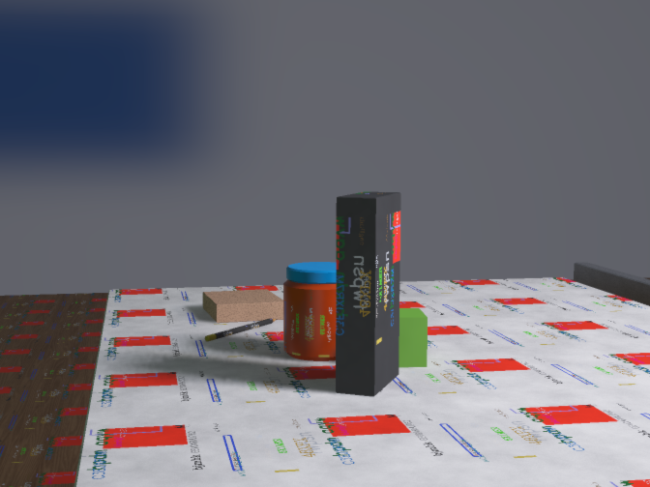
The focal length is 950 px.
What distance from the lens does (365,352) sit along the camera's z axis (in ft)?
2.934

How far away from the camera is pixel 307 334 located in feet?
3.379

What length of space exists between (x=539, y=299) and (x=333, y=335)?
20.39 inches

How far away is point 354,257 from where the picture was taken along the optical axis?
0.888m

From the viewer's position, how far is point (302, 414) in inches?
33.07

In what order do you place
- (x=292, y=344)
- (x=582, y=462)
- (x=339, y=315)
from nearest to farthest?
1. (x=582, y=462)
2. (x=339, y=315)
3. (x=292, y=344)

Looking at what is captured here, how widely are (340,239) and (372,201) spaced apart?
47 millimetres

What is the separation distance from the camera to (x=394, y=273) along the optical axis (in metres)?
0.945

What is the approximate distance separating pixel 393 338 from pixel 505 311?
42.8 cm

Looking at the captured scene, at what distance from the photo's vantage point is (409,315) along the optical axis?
1.018m

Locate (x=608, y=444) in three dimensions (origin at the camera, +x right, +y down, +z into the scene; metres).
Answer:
(0.226, 0.160, 0.763)

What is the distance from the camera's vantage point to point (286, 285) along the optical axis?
3.432 feet

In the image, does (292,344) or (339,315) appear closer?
(339,315)

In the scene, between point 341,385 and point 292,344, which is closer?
point 341,385

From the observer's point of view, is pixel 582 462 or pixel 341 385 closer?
pixel 582 462

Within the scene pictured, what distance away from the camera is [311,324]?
40.43 inches

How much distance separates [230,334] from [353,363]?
30.4 centimetres

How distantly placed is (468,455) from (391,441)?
0.066 metres

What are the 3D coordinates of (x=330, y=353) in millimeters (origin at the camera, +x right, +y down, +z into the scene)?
(6, 119, 1031)

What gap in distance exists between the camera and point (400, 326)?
1007 mm

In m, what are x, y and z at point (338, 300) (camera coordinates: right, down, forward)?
(0.012, 0.054, 0.898)

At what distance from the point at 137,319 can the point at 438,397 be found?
518mm

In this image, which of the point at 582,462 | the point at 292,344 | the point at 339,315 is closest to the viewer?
the point at 582,462
